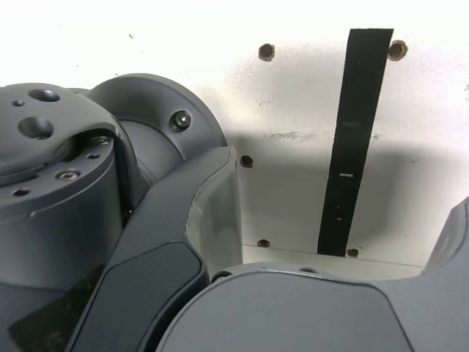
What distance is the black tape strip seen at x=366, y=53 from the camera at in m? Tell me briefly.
The black tape strip seen at x=366, y=53 appears at a camera distance of 0.143 metres.

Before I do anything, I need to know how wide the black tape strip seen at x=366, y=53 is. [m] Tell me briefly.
To grasp the black tape strip seen at x=366, y=53, the gripper must open about 0.020 metres.

